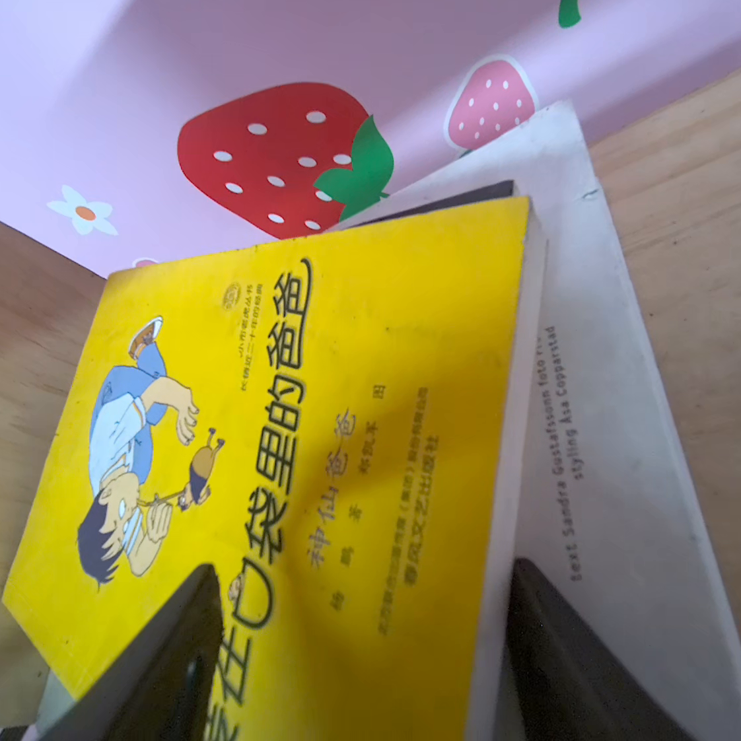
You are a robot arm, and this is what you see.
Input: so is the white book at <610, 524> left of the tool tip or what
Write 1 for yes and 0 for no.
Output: 0
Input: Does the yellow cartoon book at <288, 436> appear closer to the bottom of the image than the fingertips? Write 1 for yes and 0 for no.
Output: 0
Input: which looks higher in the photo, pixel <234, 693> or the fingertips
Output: the fingertips
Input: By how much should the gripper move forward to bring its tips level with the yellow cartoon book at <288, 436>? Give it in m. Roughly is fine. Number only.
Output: 0.03
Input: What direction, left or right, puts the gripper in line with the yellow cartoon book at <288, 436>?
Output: left
